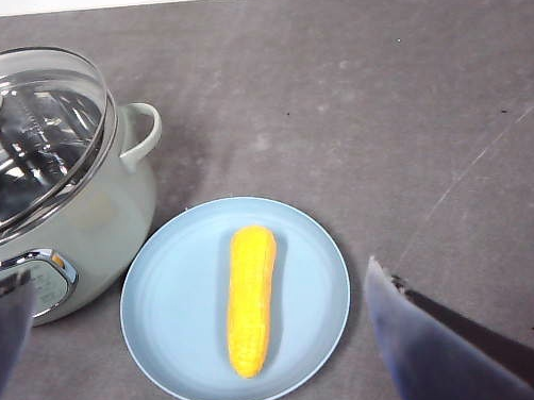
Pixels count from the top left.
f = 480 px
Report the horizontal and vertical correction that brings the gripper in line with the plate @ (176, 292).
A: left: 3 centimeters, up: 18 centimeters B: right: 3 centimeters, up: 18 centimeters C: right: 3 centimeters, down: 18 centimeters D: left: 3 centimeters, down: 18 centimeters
D: left: 3 centimeters, down: 18 centimeters

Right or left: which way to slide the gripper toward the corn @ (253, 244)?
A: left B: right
B: right

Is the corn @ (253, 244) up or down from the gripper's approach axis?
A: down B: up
A: down

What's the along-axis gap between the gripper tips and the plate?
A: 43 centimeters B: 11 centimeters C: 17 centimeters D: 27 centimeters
D: 27 centimeters

